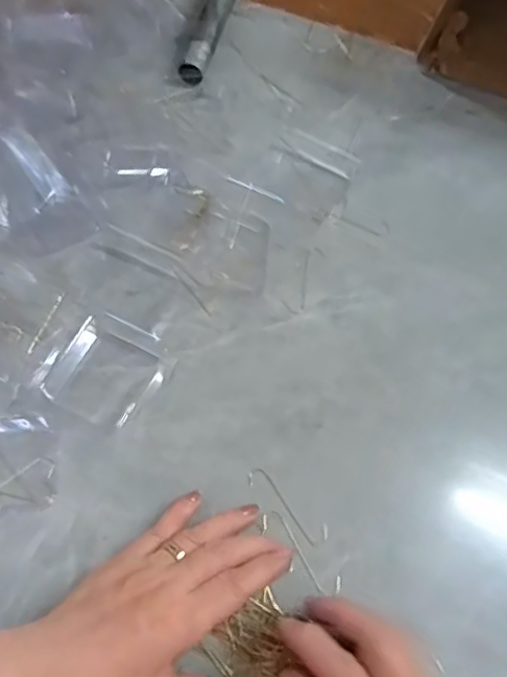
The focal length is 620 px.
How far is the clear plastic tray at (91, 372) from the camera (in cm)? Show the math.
Edge pixels: (54, 333), (159, 388)
Actual size: about 8.0 cm
Size in the image = sqrt((159 - 54)^2 + (388 - 333)^2) = 119 px
Distance = focal length * actual size / size in the image = 620 * 8.0 / 119 = 41.7 cm
